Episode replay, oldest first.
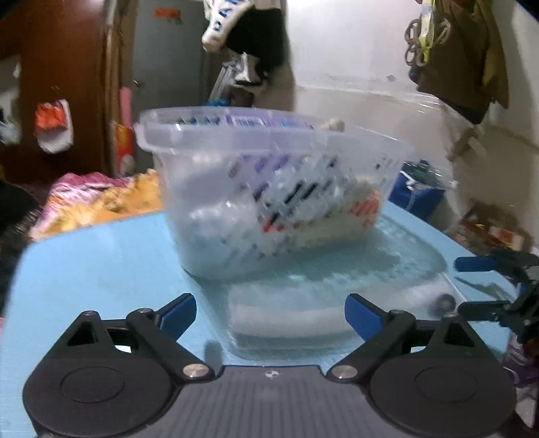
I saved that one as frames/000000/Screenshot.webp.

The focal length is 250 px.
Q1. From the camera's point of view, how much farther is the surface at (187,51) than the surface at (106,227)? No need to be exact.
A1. 65 inches

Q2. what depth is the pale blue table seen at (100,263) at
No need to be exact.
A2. 8 inches

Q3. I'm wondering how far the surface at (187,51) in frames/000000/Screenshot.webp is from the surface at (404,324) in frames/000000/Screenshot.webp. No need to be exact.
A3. 110 inches

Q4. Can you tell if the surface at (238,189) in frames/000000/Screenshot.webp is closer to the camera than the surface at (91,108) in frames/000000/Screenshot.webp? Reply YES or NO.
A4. YES

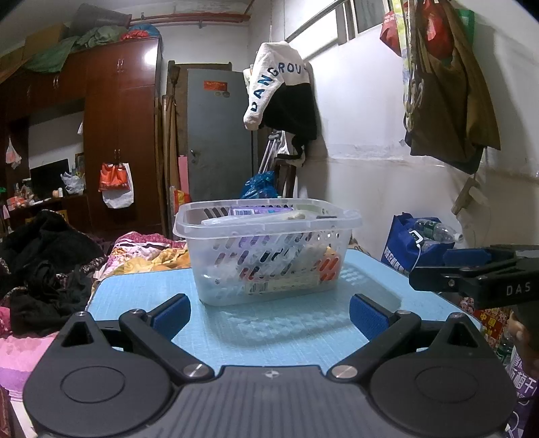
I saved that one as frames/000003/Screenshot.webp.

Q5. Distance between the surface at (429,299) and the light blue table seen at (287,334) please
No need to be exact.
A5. 10 inches

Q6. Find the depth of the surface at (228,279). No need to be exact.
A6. 14 inches

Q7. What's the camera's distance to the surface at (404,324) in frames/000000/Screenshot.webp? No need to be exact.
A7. 3 inches

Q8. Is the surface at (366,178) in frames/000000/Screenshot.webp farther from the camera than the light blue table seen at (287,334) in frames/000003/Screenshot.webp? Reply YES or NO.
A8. NO

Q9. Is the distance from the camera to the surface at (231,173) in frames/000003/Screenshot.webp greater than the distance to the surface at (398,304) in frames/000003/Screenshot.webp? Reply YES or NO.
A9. YES

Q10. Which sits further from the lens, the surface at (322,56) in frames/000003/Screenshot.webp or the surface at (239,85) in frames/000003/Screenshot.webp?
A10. the surface at (239,85) in frames/000003/Screenshot.webp

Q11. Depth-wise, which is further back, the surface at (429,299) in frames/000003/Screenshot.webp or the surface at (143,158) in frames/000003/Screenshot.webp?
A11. the surface at (143,158) in frames/000003/Screenshot.webp

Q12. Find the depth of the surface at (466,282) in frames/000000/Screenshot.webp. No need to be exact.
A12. 10 inches

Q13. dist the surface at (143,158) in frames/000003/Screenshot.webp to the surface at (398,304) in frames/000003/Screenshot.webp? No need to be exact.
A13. 96 inches

